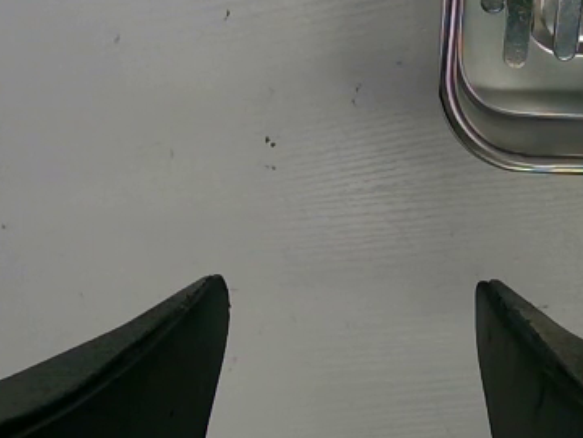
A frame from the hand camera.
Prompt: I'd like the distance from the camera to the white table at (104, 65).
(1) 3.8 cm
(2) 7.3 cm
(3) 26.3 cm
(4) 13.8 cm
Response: 3

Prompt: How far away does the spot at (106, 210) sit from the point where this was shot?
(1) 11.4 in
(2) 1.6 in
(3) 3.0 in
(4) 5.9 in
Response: 1

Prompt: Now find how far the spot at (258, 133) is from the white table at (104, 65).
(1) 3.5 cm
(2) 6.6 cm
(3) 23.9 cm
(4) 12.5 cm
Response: 2

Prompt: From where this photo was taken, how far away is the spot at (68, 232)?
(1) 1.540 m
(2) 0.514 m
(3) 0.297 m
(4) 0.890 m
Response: 3

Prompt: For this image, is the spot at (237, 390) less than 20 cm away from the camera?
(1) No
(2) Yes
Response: 1

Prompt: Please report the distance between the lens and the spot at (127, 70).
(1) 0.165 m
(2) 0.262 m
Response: 2

